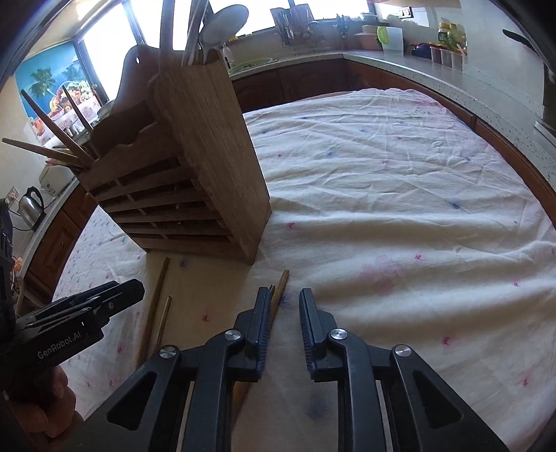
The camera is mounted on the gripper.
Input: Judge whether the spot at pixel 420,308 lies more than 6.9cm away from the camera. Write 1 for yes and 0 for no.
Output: 1
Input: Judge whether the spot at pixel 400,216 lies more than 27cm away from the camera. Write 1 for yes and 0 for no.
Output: 0
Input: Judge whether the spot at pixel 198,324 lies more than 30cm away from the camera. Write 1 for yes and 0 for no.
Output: 0
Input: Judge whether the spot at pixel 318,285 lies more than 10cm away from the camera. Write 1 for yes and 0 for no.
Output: 1
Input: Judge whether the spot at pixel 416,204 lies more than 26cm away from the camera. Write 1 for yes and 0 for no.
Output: 0
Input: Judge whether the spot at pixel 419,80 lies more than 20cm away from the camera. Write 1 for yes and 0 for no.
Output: 1
